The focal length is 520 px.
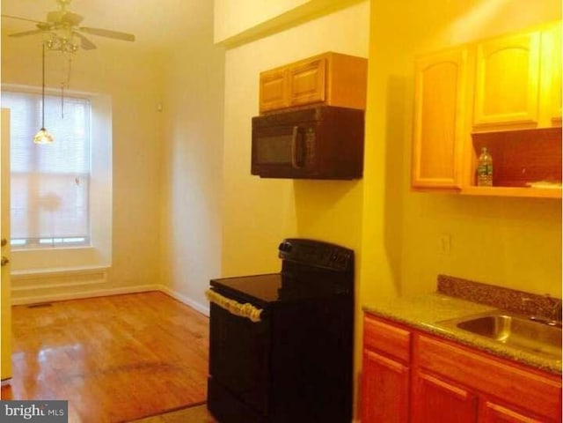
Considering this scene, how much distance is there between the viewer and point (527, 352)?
1821 millimetres

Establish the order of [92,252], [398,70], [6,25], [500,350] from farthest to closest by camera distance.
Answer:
[92,252] → [6,25] → [398,70] → [500,350]

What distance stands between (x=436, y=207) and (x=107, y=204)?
4.43 m

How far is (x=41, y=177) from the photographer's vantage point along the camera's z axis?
581cm

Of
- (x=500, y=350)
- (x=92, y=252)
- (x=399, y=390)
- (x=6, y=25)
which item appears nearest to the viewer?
(x=500, y=350)

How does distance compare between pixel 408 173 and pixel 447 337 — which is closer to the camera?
pixel 447 337

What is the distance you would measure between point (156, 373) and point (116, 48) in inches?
150

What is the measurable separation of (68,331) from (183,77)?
115 inches

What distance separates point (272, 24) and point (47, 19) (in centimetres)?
167

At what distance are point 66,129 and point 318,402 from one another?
457cm

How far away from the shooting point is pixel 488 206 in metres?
2.53

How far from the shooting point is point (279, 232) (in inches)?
139

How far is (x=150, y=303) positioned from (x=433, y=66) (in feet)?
14.4

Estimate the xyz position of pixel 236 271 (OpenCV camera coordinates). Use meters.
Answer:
(-0.35, 0.46, 3.97)

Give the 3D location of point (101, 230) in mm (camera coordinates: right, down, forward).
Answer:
(-2154, 226, 6188)

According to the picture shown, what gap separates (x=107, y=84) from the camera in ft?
19.5

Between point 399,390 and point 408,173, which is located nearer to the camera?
point 399,390

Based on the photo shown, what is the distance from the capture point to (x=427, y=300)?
2578 millimetres

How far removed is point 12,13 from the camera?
466 cm

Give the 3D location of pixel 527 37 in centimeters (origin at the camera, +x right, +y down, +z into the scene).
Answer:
(98, -69, 206)

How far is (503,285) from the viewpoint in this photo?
246cm

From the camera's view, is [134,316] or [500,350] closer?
[500,350]

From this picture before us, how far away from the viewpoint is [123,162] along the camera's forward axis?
6.14 metres
